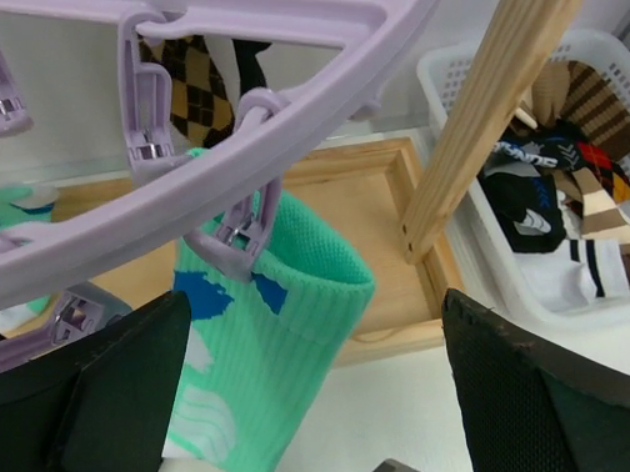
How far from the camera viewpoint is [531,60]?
0.946 feet

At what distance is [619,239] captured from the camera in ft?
1.83

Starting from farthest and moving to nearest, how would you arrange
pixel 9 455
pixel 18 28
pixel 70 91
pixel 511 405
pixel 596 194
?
1. pixel 596 194
2. pixel 70 91
3. pixel 18 28
4. pixel 511 405
5. pixel 9 455

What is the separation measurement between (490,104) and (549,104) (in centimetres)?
35.0

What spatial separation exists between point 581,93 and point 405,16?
0.61 meters

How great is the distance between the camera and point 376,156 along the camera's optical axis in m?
0.58

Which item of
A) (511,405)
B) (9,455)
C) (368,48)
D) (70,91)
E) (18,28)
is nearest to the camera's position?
(9,455)

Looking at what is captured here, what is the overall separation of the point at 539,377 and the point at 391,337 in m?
0.39

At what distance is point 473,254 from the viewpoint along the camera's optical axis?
1.846ft

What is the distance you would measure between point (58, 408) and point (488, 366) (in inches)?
3.45

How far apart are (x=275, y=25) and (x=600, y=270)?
1.743 ft

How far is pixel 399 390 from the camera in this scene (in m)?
0.49

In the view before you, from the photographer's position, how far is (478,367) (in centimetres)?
11.8

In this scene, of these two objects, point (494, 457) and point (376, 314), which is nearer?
point (494, 457)

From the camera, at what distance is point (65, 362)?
0.09m

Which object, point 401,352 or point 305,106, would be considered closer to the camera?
point 305,106

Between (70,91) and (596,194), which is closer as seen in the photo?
(70,91)

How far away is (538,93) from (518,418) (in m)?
0.62

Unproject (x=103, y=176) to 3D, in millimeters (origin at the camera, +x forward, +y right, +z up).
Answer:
(551, -242, 68)

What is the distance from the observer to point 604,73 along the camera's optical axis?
60.6 centimetres

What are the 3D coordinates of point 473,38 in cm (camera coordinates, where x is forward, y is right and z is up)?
(58.5, 18.9, 23.7)

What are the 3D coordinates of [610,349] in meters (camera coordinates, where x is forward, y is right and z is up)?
(0.521, 0.316, -0.121)

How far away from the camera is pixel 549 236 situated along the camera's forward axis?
0.52 m
